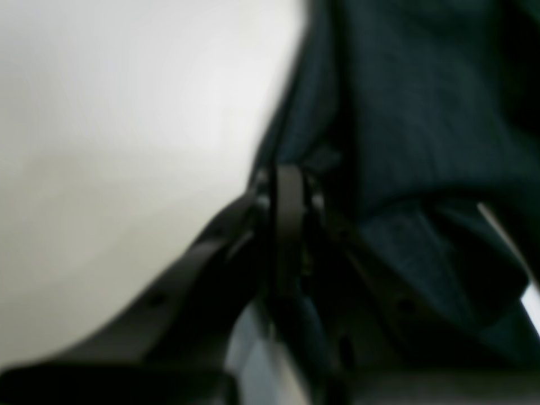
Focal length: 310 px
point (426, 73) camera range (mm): 160
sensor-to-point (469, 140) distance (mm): 156
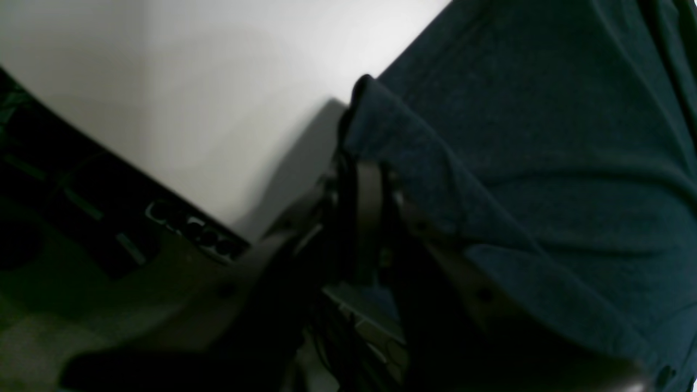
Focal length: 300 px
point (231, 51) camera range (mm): 119
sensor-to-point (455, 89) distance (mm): 159
